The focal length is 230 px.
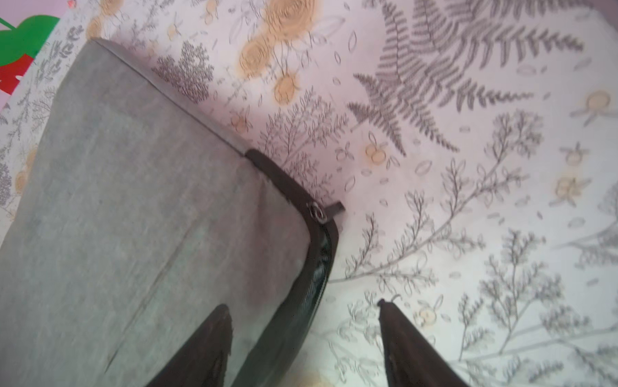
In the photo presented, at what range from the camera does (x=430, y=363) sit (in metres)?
0.07

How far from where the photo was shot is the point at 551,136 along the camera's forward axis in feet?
0.41

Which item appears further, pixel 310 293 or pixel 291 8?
pixel 291 8

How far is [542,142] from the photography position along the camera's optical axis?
125mm

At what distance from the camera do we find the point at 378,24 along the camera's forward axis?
0.15 m

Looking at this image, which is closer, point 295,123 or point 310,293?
point 310,293

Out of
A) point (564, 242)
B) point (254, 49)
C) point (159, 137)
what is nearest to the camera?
point (564, 242)

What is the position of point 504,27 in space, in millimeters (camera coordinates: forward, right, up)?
(131, 110, 87)

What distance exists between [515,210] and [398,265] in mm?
68

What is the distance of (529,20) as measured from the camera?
128mm

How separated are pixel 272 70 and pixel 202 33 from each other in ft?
0.27

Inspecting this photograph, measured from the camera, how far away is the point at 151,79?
180mm

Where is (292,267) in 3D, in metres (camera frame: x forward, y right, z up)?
(0.129, -0.010, -0.038)

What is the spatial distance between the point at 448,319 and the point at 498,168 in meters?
0.09

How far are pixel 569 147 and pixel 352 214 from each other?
11.6cm

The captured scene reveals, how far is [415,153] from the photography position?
14.4 centimetres

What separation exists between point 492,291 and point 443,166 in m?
0.07

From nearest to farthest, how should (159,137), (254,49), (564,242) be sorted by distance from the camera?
(564,242), (159,137), (254,49)

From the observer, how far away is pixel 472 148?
134mm

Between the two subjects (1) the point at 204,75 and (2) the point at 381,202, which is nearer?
(2) the point at 381,202

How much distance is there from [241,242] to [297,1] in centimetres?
16.7

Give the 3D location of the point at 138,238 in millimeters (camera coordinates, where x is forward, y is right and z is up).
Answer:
(151, -113, -28)

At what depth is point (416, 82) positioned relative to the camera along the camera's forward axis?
0.473 feet
